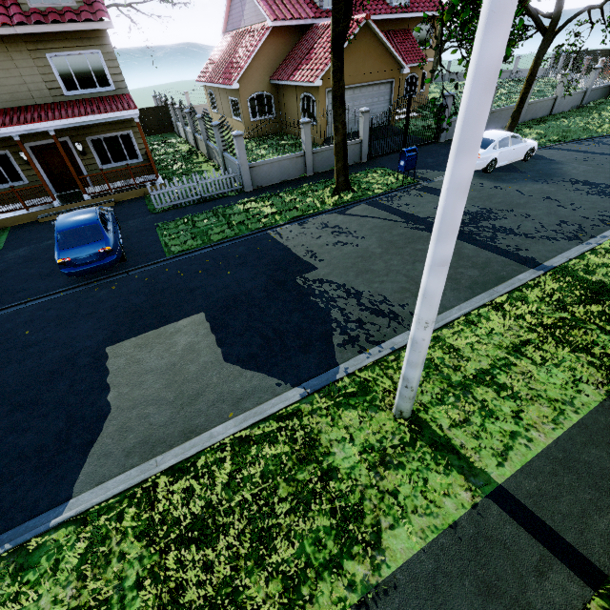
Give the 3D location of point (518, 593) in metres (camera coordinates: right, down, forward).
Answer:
(2.46, 3.31, 3.50)

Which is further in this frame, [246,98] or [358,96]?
[246,98]

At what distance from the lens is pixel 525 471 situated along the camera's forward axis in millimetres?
4461

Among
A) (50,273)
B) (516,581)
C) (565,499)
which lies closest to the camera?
(516,581)

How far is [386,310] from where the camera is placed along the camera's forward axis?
7.54 meters

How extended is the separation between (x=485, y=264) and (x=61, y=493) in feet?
35.0

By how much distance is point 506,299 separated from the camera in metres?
7.53

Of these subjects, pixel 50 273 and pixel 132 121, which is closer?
pixel 50 273

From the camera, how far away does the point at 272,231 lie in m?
11.4

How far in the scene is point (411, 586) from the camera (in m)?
3.61

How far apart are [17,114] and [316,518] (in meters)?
17.4

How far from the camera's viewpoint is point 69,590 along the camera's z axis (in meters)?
3.88

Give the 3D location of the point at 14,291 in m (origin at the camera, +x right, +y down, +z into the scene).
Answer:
(-8.96, -0.43, 9.41)

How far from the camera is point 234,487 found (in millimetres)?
4668

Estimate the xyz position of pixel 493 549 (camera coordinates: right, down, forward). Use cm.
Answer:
(236, 306, 382)

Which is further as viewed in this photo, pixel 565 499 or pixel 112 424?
pixel 112 424

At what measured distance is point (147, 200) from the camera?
14.3 meters

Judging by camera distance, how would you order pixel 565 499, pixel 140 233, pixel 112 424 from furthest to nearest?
pixel 140 233 → pixel 112 424 → pixel 565 499

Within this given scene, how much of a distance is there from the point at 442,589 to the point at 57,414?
6964 mm

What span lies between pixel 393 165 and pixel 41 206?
1671 cm

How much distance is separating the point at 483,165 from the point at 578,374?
11589 millimetres

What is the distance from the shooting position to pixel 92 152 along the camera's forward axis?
47.6 feet

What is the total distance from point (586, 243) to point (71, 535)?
1375cm
